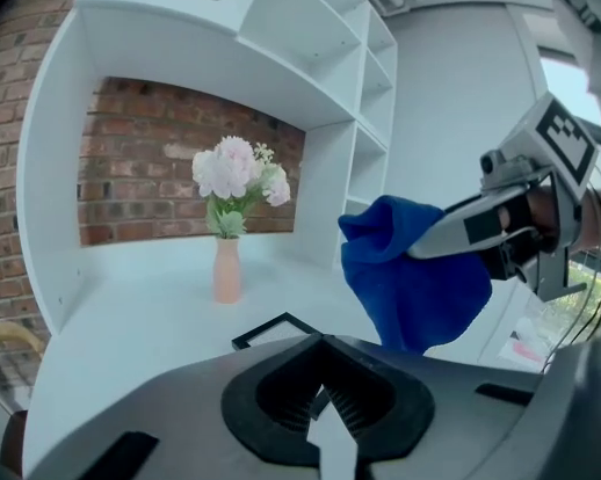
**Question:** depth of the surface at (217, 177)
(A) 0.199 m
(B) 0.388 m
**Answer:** (A)

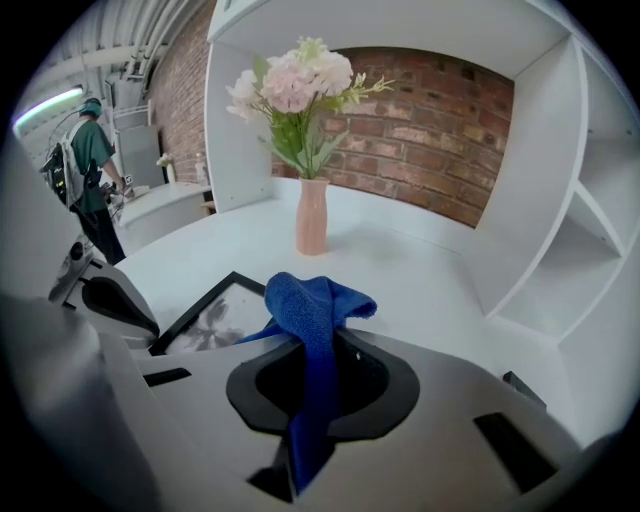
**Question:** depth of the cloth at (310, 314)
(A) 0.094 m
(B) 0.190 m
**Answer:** (A)

